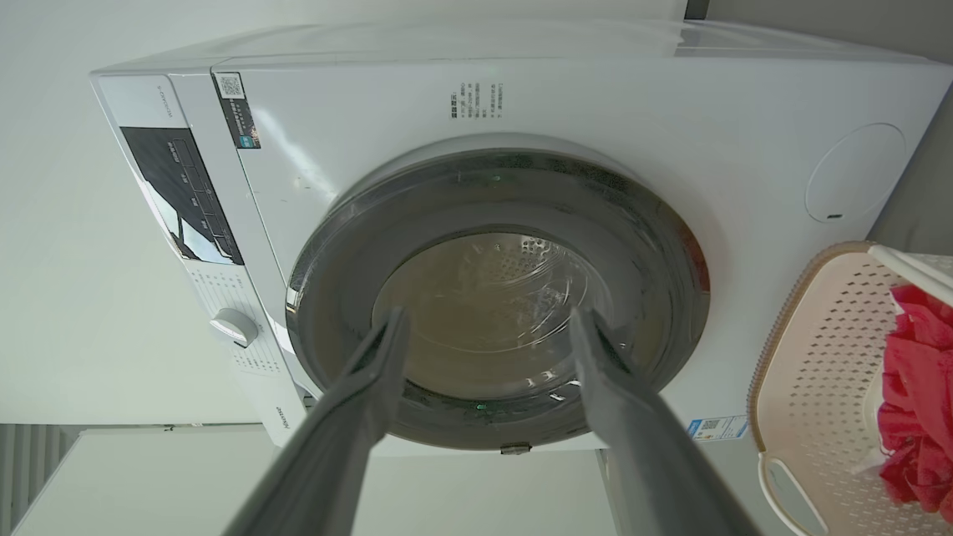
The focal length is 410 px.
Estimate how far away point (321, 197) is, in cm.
42.0
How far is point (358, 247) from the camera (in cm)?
39.6
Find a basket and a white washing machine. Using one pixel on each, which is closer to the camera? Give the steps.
Basket: at (816, 386), depth ≈ 51.4 cm
White washing machine: at (493, 174), depth ≈ 35.0 cm
Compare the depths: 35.0 < 51.4
Answer: white washing machine
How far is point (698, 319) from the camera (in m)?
0.477
